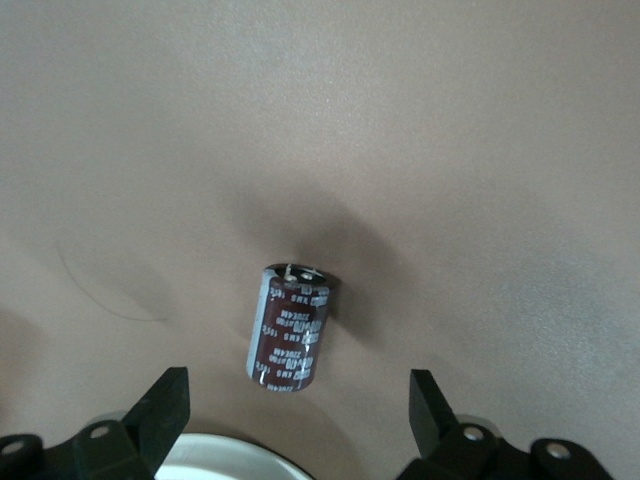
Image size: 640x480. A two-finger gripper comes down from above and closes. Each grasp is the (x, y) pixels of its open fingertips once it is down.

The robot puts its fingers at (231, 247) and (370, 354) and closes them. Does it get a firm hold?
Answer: Yes

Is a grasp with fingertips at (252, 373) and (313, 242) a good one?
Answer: Yes

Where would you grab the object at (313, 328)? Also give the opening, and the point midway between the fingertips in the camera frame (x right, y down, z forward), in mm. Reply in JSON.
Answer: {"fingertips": [[238, 305], [350, 332]], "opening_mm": 51, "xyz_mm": [-13, 33, 172]}

